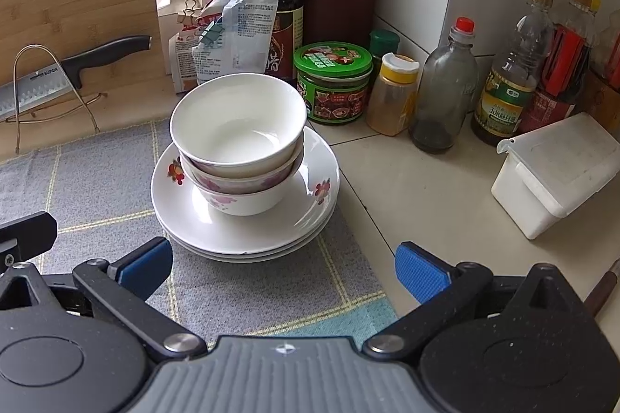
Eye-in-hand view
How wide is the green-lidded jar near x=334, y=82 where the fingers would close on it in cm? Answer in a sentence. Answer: Measured across, the green-lidded jar near x=334, y=82 comes to 9.0 centimeters.
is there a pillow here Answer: No.
